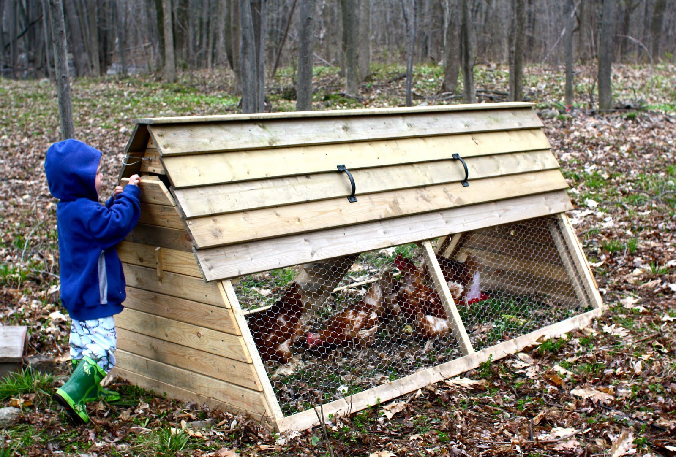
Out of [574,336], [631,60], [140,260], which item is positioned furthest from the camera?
[631,60]

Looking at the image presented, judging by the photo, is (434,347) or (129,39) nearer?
(434,347)

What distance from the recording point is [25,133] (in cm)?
1123

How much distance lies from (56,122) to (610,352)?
11.8 m

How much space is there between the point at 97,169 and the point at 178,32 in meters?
20.2

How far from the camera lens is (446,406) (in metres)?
3.21

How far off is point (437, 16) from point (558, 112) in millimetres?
11680

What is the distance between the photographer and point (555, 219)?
175 inches

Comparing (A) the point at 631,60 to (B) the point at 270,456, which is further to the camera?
(A) the point at 631,60

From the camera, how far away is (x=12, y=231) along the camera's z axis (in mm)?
6086

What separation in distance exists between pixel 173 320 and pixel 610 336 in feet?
9.83

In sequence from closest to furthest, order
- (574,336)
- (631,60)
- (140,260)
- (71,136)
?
(140,260) → (574,336) → (71,136) → (631,60)

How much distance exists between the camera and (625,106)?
10867 millimetres

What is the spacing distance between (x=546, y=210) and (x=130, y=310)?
3050mm

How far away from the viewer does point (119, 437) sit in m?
2.92

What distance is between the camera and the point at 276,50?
58.4 ft

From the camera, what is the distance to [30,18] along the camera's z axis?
2766cm

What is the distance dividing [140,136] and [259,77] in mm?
5878

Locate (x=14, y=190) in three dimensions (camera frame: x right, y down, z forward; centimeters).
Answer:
(-442, -51, 772)

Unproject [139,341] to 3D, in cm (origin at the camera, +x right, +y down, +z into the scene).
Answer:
(-120, 68, 341)

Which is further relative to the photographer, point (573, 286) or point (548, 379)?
point (573, 286)

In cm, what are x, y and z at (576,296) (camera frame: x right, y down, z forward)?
(189, 54, 449)

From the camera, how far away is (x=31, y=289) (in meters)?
4.87
